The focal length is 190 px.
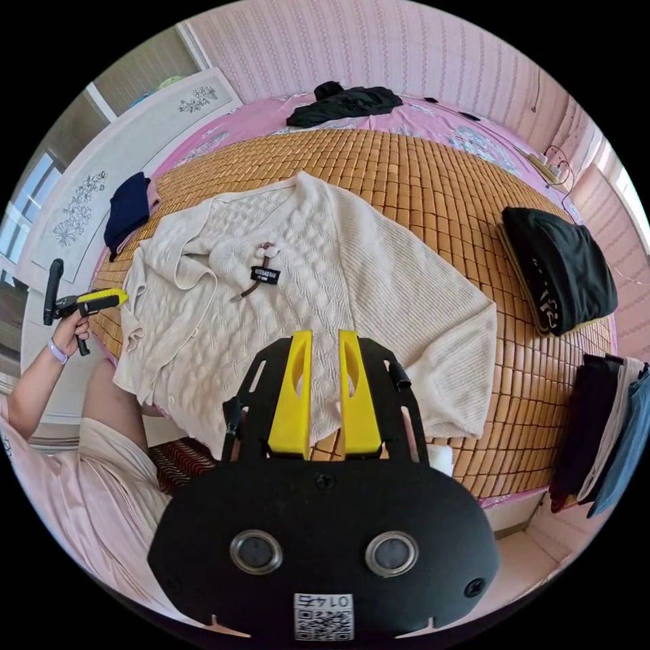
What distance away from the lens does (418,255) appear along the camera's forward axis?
20.6 cm

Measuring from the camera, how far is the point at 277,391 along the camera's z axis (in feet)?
0.251

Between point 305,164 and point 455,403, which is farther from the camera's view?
point 305,164

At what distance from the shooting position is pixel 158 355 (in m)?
0.222

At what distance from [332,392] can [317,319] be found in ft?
0.252

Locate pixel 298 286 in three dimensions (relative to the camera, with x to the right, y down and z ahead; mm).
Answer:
(-30, -52, 215)

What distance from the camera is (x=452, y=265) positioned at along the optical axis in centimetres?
20.5

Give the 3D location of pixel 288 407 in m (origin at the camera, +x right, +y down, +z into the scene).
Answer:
(-0.014, 0.030, 0.070)

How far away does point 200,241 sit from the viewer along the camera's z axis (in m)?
0.262

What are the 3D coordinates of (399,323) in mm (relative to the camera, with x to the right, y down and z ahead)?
(78, -8, 190)

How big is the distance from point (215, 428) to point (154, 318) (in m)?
0.217

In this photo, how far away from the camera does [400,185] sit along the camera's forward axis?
9.75 inches

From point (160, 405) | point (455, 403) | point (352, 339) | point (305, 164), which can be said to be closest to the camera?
point (352, 339)

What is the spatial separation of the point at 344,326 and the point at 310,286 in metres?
0.060

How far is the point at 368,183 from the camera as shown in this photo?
257mm

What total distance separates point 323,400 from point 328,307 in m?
0.097

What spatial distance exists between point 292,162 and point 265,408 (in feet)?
1.482

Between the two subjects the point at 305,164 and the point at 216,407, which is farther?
the point at 305,164

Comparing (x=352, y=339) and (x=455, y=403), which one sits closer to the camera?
(x=352, y=339)

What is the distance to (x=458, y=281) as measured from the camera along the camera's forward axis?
0.631ft

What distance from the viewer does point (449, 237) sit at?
0.705 ft

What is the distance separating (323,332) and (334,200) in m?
0.206

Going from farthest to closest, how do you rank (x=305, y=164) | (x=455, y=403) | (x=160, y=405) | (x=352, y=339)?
(x=305, y=164)
(x=160, y=405)
(x=455, y=403)
(x=352, y=339)
